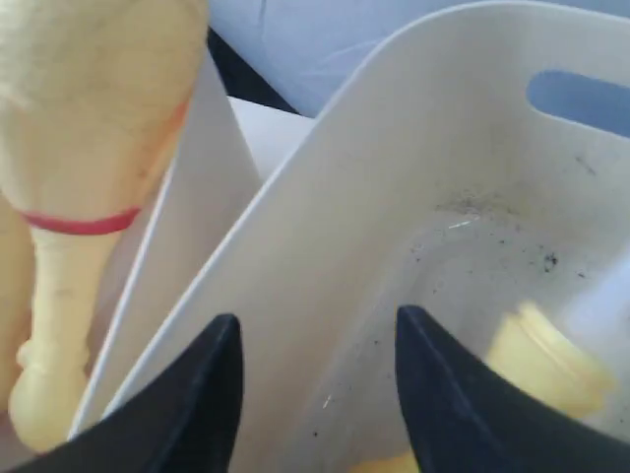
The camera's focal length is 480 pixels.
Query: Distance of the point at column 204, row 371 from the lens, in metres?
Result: 0.089
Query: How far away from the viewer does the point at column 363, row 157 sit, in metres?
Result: 0.209
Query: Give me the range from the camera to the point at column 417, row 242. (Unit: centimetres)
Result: 28.4
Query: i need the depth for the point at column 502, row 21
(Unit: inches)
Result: 7.4
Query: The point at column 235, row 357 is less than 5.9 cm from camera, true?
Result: no
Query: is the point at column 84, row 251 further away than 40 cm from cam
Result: no
